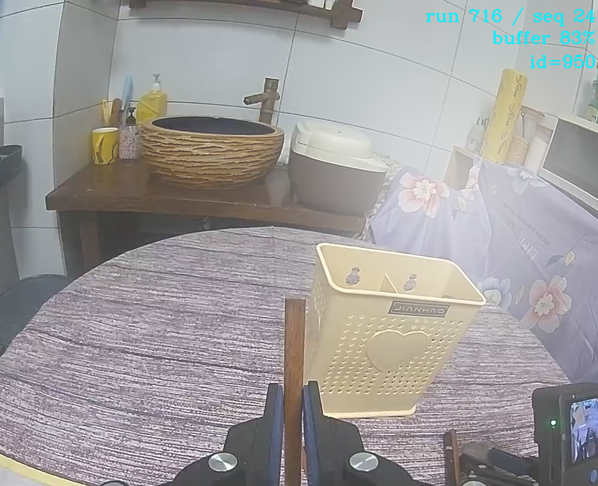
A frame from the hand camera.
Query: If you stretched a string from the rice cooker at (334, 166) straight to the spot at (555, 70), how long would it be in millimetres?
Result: 1004
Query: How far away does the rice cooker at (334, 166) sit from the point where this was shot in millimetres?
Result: 767
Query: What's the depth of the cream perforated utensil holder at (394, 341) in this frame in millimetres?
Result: 274
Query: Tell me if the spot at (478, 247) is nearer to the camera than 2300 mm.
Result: Yes.
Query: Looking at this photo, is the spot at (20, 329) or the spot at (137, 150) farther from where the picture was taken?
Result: spot at (137, 150)
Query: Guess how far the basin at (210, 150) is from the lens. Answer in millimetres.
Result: 767
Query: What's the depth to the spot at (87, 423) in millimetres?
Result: 251
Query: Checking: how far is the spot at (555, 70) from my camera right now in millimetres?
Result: 949
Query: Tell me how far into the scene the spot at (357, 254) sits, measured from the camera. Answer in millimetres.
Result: 312
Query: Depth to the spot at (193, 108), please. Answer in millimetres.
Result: 1105
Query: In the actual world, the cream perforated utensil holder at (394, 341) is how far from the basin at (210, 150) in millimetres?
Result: 632
